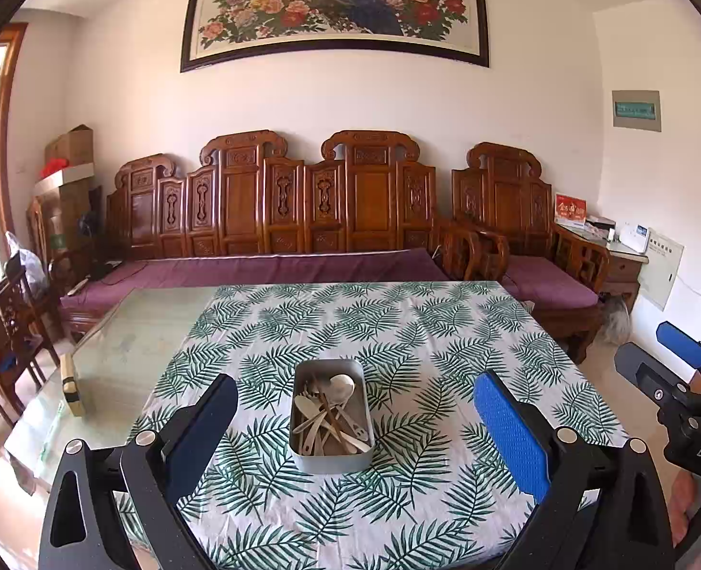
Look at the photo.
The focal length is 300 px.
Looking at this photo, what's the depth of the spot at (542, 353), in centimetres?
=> 59.6 cm.
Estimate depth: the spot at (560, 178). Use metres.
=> 1.465 m.
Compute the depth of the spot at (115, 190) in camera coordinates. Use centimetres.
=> 142.7 cm.
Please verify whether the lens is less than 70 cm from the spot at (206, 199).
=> No.
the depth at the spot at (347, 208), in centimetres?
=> 150.2 cm.
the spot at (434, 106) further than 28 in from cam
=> Yes.
